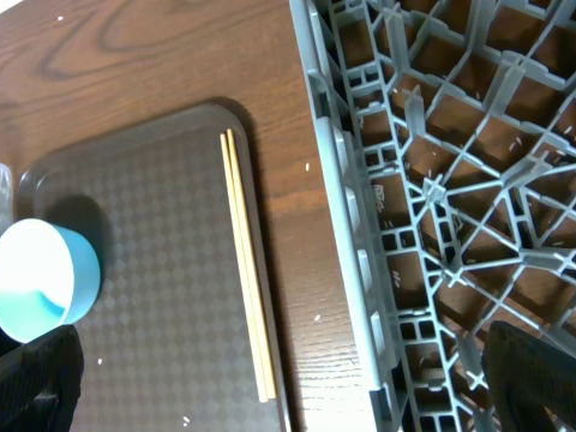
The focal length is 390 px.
1. For alignment with the light-blue cup at (45, 264), would you move the gripper left or right?
(A) right (B) left
B
2. Depth reading at the light-blue cup at (45, 264)?
(A) 252 mm (B) 717 mm (C) 425 mm
C
